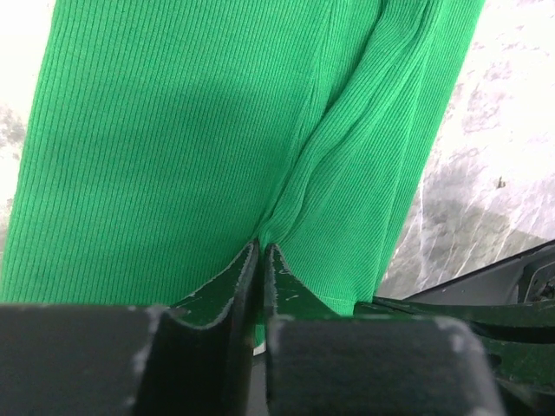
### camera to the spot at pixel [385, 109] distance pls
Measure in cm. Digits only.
15.6

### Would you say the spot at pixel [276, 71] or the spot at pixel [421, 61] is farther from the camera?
spot at pixel [421, 61]

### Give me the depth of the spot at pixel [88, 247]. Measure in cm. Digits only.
11.5

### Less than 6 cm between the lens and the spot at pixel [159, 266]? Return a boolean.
False

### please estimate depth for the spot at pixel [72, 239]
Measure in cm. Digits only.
11.1

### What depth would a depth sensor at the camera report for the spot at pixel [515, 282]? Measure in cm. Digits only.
31.4

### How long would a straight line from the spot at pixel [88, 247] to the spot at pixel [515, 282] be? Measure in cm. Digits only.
35.4

